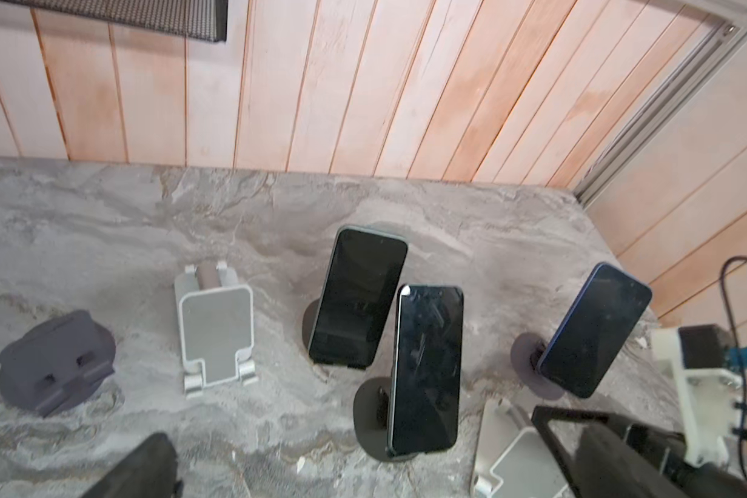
The TCP must translate sideways to align with the white stand near column 214, row 301, by 15 centimeters to the left.
The depth at the white stand near column 214, row 301 is 38 centimeters.
With respect to the gripper tips, the lateral displacement of the phone near column 429, row 321 is 6 centimeters to the right.
The gripper's remaining advance to be level with the phone near column 429, row 321 is 24 centimeters.
